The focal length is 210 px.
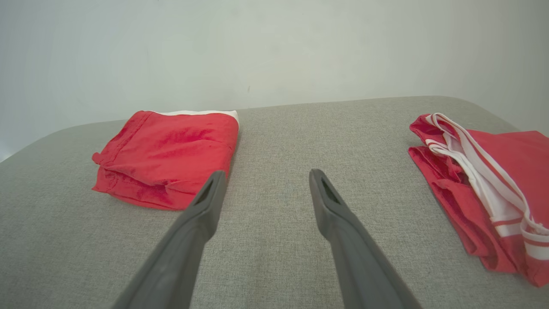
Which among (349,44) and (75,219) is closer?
(75,219)

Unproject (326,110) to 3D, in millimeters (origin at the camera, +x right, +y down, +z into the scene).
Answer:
(96, -114, 401)

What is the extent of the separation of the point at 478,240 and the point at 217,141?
279 mm

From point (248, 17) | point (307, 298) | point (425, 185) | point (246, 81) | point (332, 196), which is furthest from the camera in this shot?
point (246, 81)

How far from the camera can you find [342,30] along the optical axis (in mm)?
506

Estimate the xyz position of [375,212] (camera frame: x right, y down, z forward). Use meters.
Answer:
(0.097, 0.041, 0.205)

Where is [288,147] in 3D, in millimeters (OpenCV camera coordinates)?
(19, -32, 298)

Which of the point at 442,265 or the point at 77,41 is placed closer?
the point at 442,265

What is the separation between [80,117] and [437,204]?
1.02 metres

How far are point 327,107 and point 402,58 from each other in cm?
29.6

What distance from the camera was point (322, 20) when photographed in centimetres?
49.9

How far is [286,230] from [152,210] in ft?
0.51

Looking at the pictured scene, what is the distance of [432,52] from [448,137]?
428 millimetres

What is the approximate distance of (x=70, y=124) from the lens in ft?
2.44

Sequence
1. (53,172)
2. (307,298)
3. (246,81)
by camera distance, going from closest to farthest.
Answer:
(307,298) → (53,172) → (246,81)

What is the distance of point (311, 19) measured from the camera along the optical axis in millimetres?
499

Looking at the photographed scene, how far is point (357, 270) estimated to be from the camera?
0.06 m

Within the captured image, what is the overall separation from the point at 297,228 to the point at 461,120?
0.34 metres

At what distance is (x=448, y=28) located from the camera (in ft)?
1.57

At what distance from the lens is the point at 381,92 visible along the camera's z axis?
57.6 cm

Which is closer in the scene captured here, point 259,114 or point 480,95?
point 259,114

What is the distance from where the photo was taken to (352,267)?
0.07 meters

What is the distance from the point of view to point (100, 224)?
0.23 m
